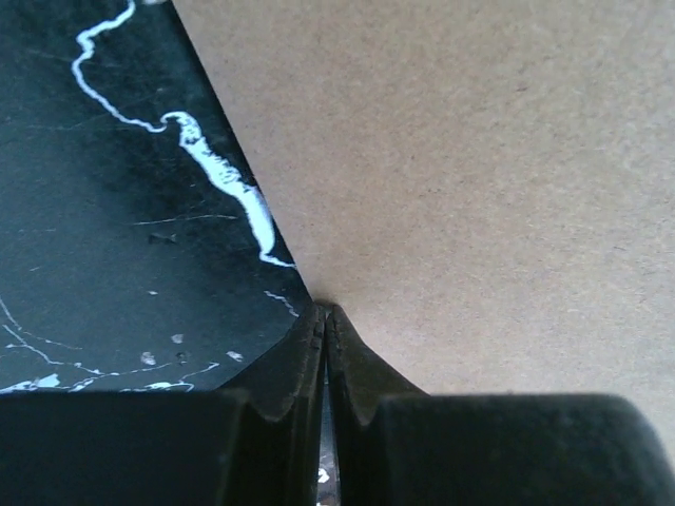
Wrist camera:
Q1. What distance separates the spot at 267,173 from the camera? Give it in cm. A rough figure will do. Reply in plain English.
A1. The spot at 267,173 sits 11 cm from the camera.

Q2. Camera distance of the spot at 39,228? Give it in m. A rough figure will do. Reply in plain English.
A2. From where the picture was taken, the spot at 39,228 is about 0.10 m away.

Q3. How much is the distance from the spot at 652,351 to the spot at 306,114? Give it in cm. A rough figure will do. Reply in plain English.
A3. Between the spot at 652,351 and the spot at 306,114, the distance is 15 cm.

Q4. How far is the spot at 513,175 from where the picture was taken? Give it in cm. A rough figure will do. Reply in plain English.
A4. Along the camera's viewing axis, the spot at 513,175 is 11 cm out.

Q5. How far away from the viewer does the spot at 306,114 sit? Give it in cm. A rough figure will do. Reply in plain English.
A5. The depth of the spot at 306,114 is 10 cm.

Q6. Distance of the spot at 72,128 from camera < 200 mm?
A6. Yes.

